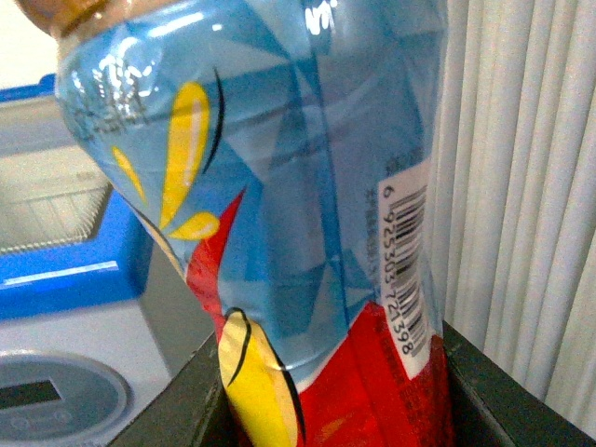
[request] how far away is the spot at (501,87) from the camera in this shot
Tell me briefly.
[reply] Roughly 42.5 centimeters.
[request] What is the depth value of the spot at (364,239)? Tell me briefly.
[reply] 6.2 centimeters, roughly.
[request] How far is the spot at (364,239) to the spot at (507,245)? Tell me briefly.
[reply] Around 48.5 centimeters, point to point.
